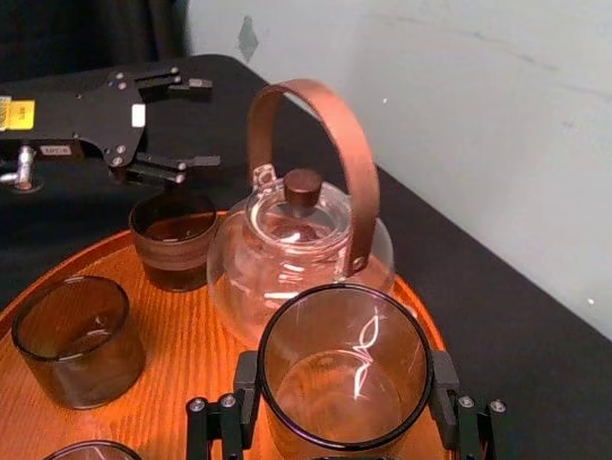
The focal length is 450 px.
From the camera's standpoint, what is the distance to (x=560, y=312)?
38.1 cm

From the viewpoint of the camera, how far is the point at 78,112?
1.089 feet

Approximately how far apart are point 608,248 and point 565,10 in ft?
0.61

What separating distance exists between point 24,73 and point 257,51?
1.698 ft

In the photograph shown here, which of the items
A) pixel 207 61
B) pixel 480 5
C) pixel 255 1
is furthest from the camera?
pixel 207 61

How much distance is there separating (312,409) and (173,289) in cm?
21.4

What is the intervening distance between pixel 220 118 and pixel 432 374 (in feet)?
1.79

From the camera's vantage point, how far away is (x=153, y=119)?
62.7 centimetres

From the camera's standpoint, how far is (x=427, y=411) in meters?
0.30

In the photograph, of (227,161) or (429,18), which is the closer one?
(429,18)

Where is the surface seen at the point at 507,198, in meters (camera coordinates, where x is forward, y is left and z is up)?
(0.412, -0.191, 0.029)

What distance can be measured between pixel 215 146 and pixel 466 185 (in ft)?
1.03

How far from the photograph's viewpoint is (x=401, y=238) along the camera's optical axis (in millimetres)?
451

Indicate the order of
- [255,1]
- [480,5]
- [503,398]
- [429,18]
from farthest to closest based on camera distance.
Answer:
[255,1]
[429,18]
[480,5]
[503,398]

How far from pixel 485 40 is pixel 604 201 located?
0.17 meters

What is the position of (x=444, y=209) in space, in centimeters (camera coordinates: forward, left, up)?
(48.9, -15.4, 2.3)

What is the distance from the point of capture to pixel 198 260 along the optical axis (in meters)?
0.36

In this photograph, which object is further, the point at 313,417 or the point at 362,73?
the point at 362,73

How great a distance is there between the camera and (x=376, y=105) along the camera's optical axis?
0.53 m

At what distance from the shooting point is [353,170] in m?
0.24

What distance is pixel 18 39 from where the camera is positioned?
887 mm

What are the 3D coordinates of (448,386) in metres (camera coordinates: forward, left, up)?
(0.160, -0.052, -0.057)

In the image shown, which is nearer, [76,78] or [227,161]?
[227,161]
